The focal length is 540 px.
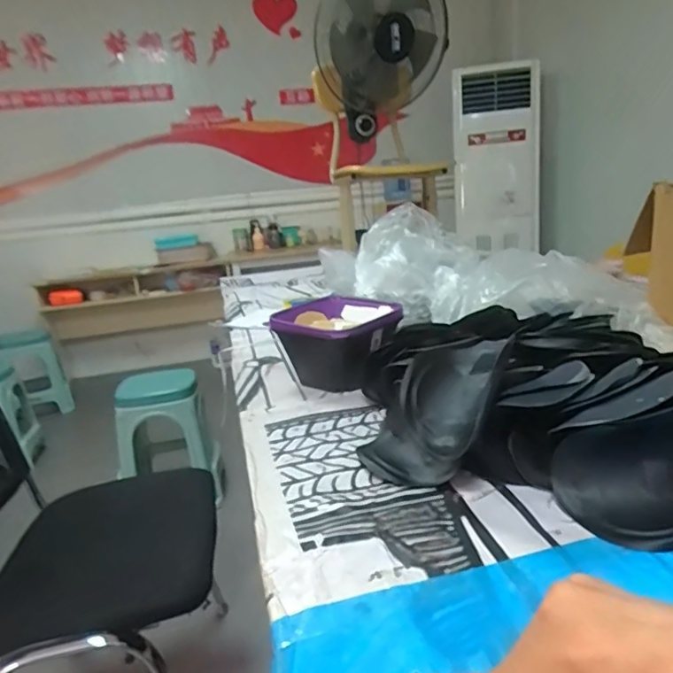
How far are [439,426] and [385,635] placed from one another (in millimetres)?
215

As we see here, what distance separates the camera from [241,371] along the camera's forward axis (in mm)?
1077

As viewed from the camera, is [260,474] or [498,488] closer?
[498,488]

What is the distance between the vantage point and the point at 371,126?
2014 millimetres

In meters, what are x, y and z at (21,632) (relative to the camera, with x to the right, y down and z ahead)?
(-0.551, 0.518, 0.947)

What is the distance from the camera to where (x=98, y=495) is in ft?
4.364

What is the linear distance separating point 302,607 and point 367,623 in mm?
56

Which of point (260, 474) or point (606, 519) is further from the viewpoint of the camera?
point (260, 474)

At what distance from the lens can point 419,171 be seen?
1.815 meters

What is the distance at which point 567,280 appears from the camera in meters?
0.990

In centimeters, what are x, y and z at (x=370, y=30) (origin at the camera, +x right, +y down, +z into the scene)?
(11.7, -104.7, 185.2)

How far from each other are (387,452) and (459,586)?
0.233 meters

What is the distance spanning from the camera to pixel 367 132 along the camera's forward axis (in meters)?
2.034

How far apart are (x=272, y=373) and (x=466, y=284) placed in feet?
1.417

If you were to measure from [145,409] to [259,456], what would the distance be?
4.865 ft

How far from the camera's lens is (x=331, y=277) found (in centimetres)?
140.3

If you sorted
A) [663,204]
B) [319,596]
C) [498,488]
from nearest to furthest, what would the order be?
1. [319,596]
2. [498,488]
3. [663,204]

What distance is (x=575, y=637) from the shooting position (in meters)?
0.195

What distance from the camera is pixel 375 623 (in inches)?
15.87

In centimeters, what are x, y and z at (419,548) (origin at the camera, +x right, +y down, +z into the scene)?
(7.3, 18.8, 48.0)

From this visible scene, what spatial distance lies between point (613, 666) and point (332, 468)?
47.3cm

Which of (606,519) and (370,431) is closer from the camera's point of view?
(606,519)

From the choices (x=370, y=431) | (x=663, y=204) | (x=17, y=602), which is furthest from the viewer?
(x=17, y=602)
